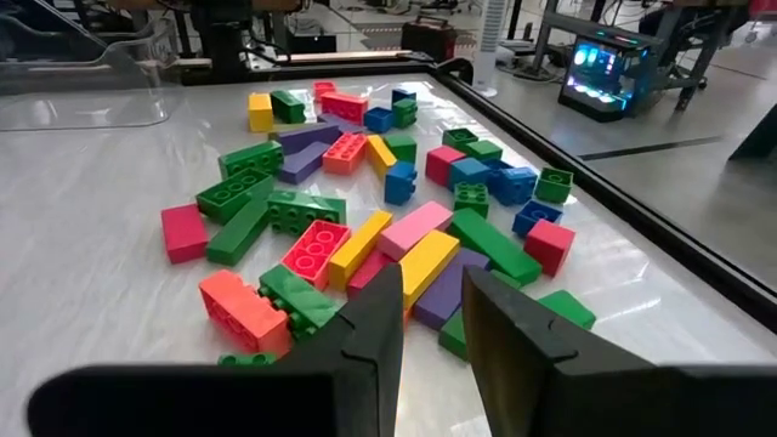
- After a left-right mirror of this image, would the long red block located at (240, 311) sit in the left or right half?
- Right.
- To move the view from the green block located at (225, 198) over to the purple block located at (438, 304), should the camera pan right or left?
- Right.
- Is the claim 'the long red block located at (240, 311) is nearer the camera than the green block located at (225, 198)' true?
- Yes.
- From the camera's view, the green block located at (225, 198) is not on which side of the purple block located at (438, 304): right or left?
- Right.
- If a banner gradually covered the image from the bottom up, which of the green block located at (225, 198) or the purple block located at (438, 304) would be hidden first?
- The purple block.
- In a 1x2 grid whose cells are indexed by decreasing x, which cell contains the long red block located at (240, 311), column 1 or column 0?
- Column 1.
